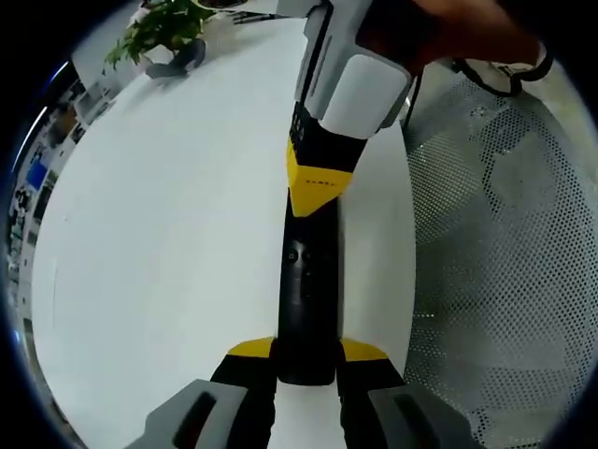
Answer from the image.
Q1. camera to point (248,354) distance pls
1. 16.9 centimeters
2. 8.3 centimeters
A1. 2.

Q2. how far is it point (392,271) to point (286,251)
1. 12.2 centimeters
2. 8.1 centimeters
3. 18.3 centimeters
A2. 2.

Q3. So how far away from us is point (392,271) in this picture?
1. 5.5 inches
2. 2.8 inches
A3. 1.

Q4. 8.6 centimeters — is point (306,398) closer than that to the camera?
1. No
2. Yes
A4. 1.

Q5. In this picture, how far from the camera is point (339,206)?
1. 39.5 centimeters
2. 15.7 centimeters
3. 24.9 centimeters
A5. 2.

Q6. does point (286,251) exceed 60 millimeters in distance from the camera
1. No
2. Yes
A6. 2.

